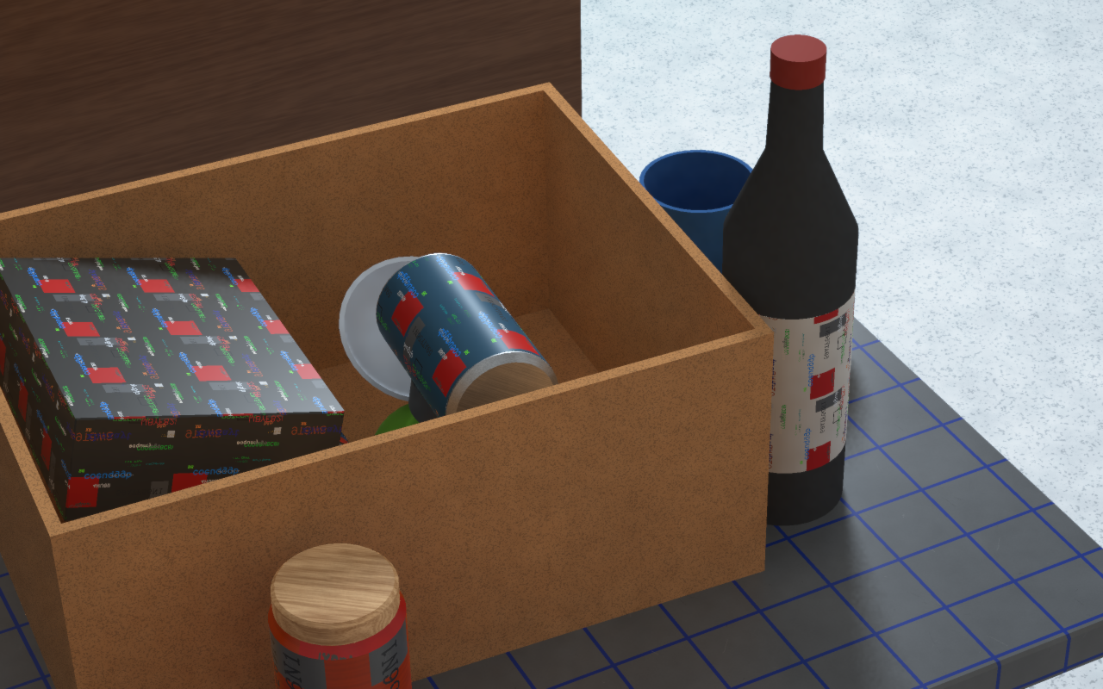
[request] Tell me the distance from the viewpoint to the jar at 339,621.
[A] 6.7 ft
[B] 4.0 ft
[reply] [B]
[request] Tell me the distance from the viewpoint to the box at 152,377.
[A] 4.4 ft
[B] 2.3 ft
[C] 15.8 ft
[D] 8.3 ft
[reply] [A]
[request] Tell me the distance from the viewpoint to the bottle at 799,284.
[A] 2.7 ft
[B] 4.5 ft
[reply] [B]
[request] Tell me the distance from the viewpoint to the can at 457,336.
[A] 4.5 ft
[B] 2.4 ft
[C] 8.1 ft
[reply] [A]
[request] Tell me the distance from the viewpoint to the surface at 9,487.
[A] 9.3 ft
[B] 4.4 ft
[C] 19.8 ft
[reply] [B]
